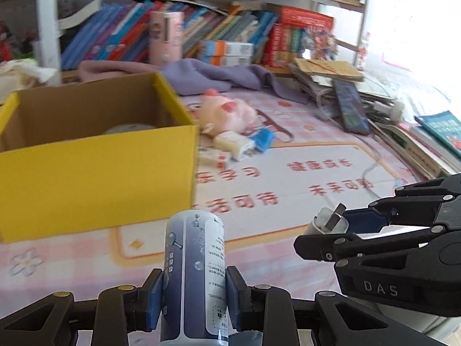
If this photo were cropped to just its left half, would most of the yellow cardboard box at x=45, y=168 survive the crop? Yes.
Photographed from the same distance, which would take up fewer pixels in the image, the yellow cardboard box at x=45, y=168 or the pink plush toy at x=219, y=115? The pink plush toy.
